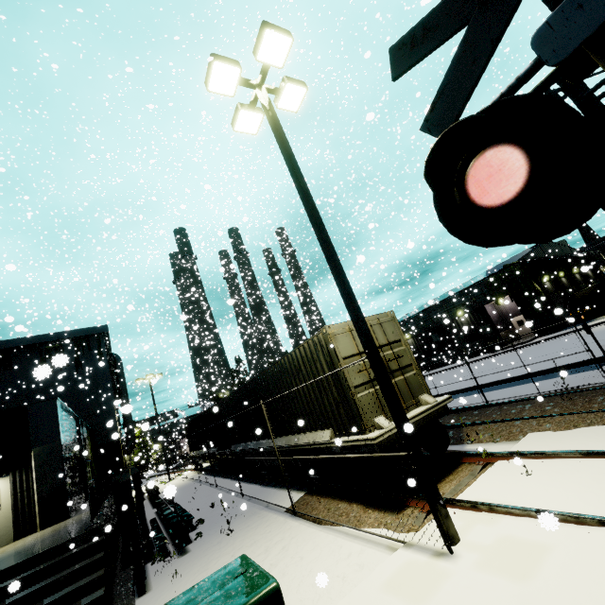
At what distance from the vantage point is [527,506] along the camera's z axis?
15.5 feet

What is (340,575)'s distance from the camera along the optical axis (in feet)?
16.4

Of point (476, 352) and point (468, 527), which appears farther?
point (476, 352)

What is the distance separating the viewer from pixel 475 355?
36781mm

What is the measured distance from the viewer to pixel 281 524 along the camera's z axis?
812 centimetres

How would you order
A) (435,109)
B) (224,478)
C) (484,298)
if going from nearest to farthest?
(435,109) → (224,478) → (484,298)

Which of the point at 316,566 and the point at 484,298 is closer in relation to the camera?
the point at 316,566

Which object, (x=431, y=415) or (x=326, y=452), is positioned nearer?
(x=431, y=415)

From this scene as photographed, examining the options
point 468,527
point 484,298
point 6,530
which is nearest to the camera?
point 468,527

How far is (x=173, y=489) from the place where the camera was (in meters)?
4.15

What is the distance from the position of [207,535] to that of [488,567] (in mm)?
8656

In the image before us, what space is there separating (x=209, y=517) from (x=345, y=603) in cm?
918

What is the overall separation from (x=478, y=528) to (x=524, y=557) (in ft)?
2.99

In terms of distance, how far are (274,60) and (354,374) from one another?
7.43 m

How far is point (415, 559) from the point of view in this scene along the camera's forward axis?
4.45 meters

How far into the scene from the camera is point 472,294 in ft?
119

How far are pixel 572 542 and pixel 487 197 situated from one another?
4.66 m

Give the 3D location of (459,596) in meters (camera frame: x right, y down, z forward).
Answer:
(1.83, 3.41, 3.52)

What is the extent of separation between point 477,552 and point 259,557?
189 inches

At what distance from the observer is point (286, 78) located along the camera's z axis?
24.0 ft

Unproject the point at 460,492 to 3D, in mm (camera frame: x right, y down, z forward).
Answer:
(3231, 3867, 6172)

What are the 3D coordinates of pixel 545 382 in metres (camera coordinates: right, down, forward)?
(11.15, 3.66, 13.85)

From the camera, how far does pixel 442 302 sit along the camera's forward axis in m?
39.3
